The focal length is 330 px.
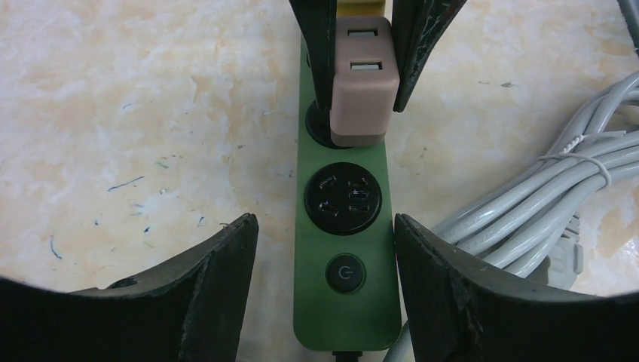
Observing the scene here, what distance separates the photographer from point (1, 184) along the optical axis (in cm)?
22.2

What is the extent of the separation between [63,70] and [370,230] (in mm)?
286

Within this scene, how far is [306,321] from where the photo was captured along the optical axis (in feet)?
0.428

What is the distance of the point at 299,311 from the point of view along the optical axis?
0.132 m

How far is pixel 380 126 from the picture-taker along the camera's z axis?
0.468 ft

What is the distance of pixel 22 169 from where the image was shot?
22.6 cm

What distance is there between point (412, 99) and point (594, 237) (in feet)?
0.419

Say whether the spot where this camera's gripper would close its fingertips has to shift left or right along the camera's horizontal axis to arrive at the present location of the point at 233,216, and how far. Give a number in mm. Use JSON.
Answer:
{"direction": "left", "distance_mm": 55}

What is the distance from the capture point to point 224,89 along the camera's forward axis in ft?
0.781

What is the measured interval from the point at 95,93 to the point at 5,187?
88 mm

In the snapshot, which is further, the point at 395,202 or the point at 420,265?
the point at 395,202

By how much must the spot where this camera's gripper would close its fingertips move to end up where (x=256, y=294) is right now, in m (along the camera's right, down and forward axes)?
(-0.037, 0.042, 0.026)

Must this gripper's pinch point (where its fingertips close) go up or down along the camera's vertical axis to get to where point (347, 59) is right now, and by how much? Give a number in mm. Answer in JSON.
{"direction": "up", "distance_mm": 66}

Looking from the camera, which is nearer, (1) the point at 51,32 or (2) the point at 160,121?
(2) the point at 160,121

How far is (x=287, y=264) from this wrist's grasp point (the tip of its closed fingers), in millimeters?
46

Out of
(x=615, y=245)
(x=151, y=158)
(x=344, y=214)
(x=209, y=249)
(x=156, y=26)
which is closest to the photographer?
(x=209, y=249)

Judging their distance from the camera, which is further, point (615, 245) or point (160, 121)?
point (160, 121)

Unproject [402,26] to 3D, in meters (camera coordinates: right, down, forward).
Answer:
(0.029, -0.057, 0.121)

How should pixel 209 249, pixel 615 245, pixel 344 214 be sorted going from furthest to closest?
pixel 615 245 > pixel 344 214 > pixel 209 249

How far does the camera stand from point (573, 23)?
0.231 metres

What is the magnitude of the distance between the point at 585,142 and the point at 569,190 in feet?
0.112

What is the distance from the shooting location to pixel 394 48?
0.129 m

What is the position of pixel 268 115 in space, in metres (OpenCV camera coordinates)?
(-0.039, -0.045, 0.224)

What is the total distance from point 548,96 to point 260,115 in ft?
0.626

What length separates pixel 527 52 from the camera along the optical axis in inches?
8.85

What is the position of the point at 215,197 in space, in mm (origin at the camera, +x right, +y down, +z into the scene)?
(-68, 11, 202)

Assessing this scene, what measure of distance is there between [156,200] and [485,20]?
0.265 metres
